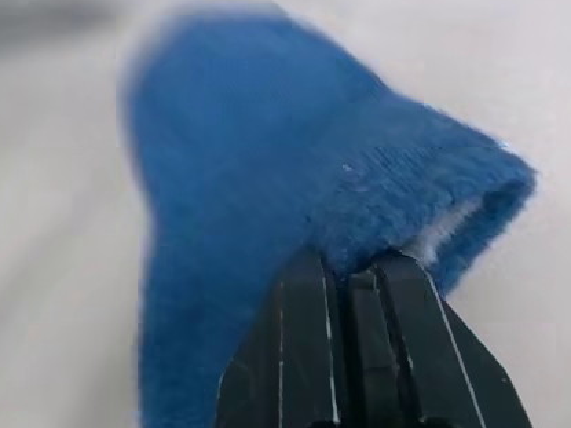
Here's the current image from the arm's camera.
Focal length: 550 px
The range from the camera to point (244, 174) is 5 inches.
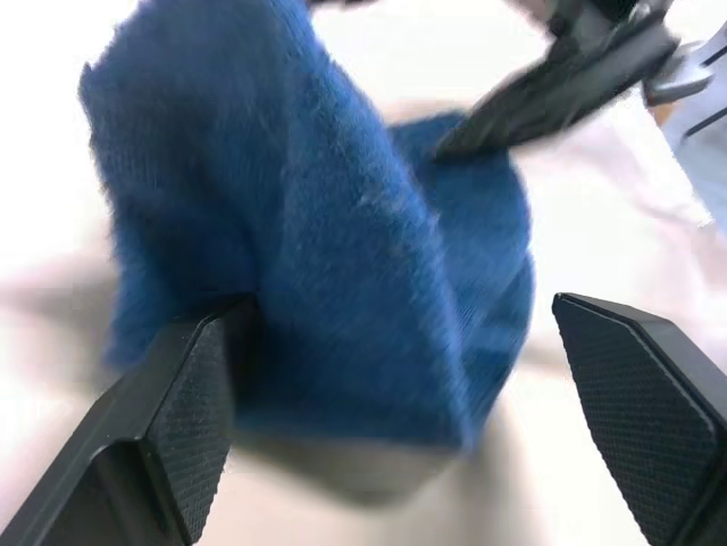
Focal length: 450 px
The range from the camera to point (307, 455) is 4 inches.
